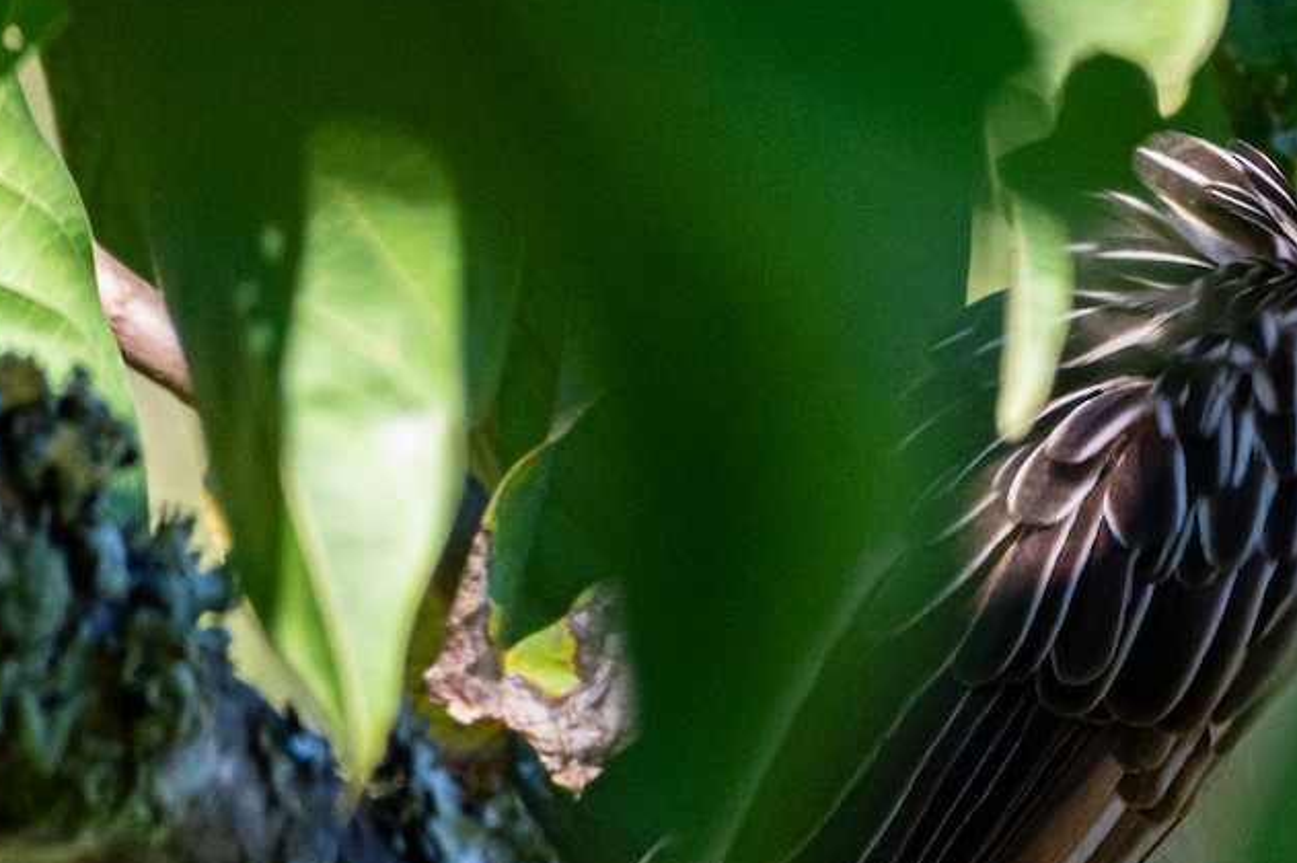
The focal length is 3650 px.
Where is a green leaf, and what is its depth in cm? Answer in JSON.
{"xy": [364, 426], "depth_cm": 54.6}
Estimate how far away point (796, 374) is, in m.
0.513
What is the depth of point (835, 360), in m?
0.513
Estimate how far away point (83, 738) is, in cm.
65.4
